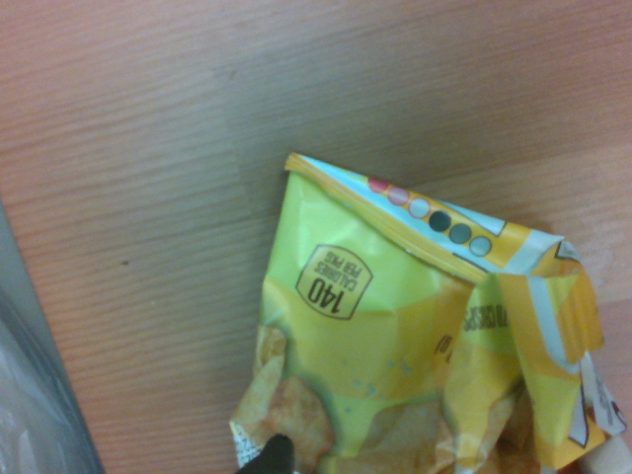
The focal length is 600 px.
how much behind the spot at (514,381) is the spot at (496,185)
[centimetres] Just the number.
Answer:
2.8
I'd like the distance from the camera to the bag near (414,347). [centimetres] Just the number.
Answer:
13.4
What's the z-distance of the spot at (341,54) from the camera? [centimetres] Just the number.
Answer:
13.6
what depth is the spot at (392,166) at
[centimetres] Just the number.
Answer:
14.2
